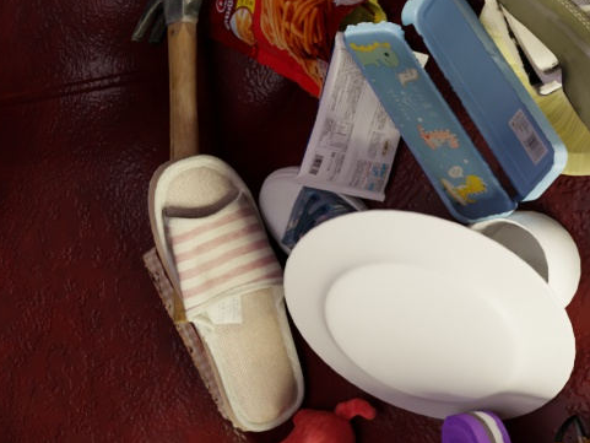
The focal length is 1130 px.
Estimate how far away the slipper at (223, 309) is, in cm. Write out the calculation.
Edges: (169, 161), (277, 426)
True size across the view ≈ 25.6 cm
Size in pixels = √((277 − 169)² + (426 − 161)²) = 286 px
Depth = focal length × true size / size in pixels = 1130 × 25.6 / 286 = 101.1 cm
